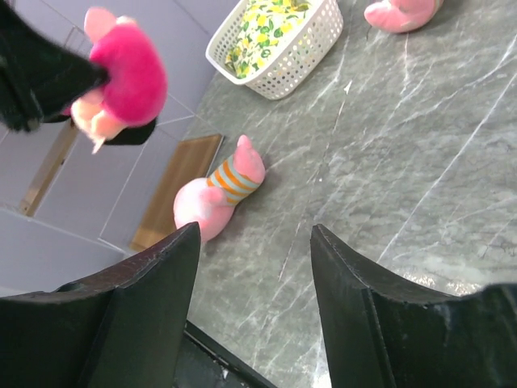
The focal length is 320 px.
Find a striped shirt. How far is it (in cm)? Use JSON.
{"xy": [237, 186], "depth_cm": 47.4}
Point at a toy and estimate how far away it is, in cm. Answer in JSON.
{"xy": [396, 16], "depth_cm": 42.4}
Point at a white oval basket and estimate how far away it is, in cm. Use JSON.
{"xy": [296, 56], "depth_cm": 52.7}
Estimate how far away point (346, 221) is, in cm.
38.2
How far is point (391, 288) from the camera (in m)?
0.075
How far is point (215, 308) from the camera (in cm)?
46.9
